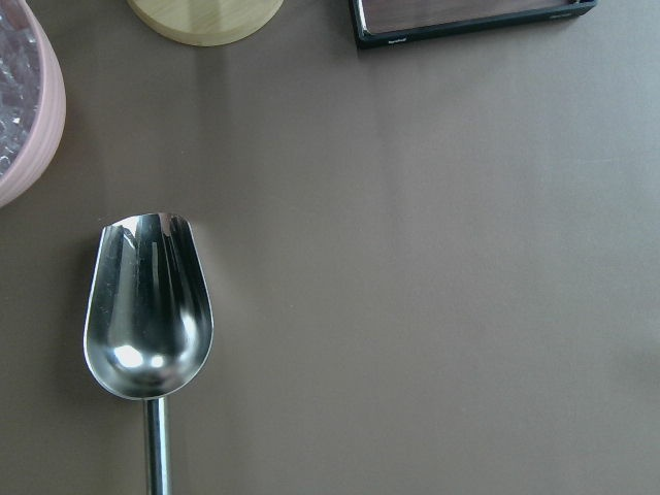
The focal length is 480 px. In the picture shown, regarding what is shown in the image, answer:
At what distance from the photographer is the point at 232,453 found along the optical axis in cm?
39.6

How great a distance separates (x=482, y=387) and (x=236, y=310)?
8.59 inches

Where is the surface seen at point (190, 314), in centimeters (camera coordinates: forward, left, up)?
(37.8, 11.2, -5.4)

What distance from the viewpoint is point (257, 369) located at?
15.70 inches

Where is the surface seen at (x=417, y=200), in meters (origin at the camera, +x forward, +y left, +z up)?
(0.410, -0.074, 0.039)

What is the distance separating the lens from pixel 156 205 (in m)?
0.400

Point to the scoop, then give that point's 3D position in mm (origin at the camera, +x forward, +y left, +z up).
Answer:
[150, 320], at (376, 143, -59)

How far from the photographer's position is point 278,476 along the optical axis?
1.301 feet

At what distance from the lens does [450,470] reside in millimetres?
403

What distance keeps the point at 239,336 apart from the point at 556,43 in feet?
1.231

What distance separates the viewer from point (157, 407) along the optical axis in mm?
356

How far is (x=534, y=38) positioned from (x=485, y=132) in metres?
0.095

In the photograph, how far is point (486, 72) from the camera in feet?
1.365

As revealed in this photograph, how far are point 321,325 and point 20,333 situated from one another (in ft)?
0.813

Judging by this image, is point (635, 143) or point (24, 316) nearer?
point (24, 316)

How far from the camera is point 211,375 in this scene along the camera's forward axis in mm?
397

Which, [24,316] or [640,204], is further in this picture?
[640,204]
